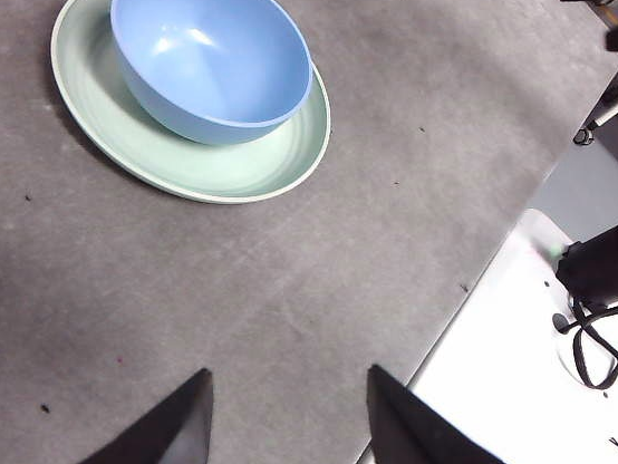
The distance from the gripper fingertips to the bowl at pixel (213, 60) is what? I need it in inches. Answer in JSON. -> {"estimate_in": 13.3}
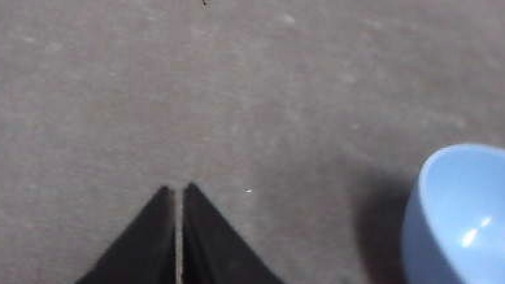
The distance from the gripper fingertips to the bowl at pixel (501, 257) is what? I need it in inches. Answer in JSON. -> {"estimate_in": 10.2}
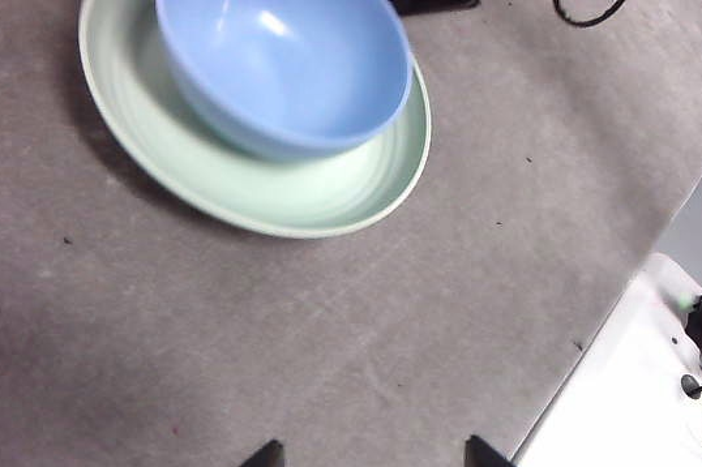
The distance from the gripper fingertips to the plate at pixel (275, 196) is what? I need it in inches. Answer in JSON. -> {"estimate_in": 10.3}
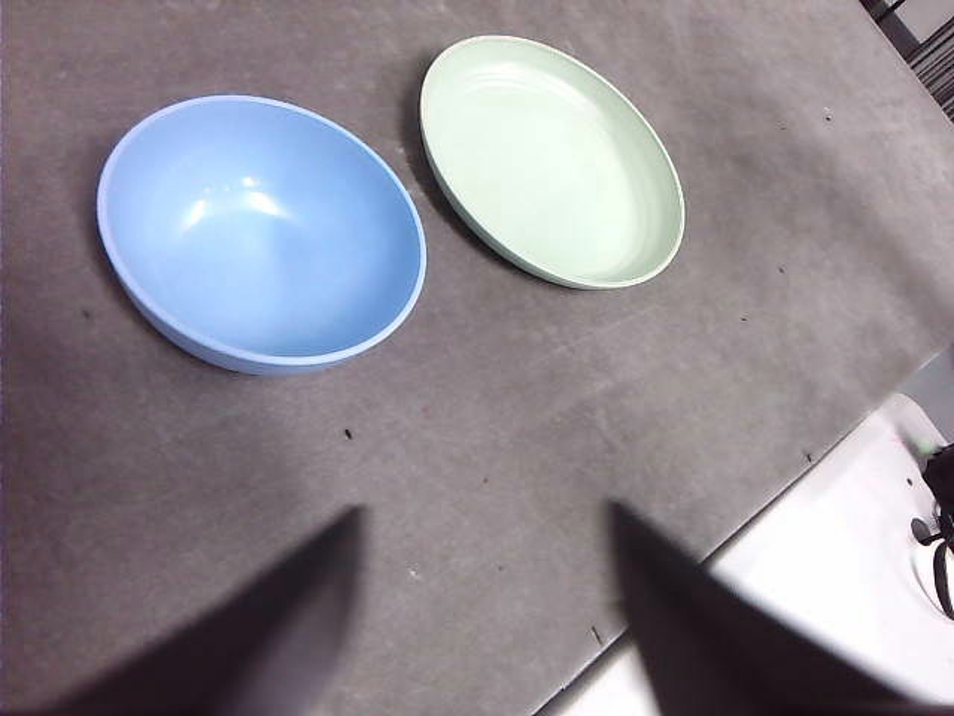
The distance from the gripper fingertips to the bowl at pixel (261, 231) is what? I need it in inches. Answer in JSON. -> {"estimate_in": 10.3}
